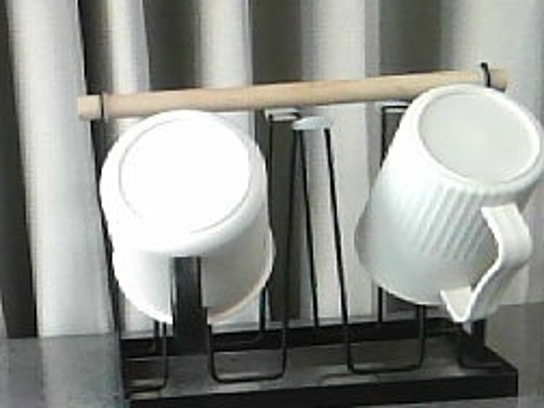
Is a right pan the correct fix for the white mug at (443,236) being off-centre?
Yes.
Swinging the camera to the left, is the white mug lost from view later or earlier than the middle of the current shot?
Earlier.
